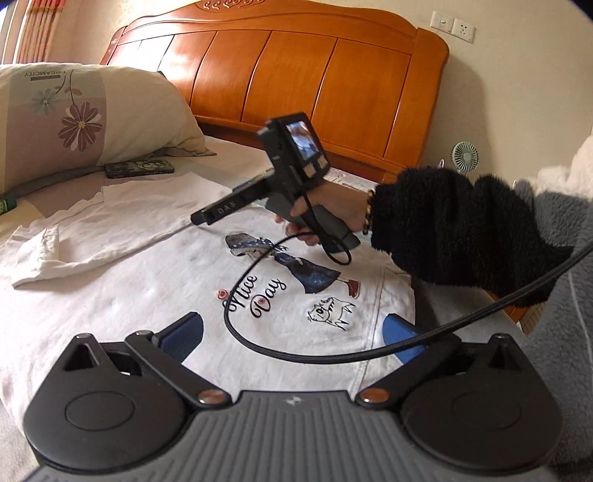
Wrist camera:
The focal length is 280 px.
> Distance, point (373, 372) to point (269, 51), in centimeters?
Approximately 103.3 centimeters
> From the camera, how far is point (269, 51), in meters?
Approximately 0.814 meters
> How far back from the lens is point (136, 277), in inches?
Approximately 10.3 inches
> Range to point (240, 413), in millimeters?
Approximately 52 millimeters
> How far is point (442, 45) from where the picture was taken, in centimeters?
Approximately 63.4 centimeters
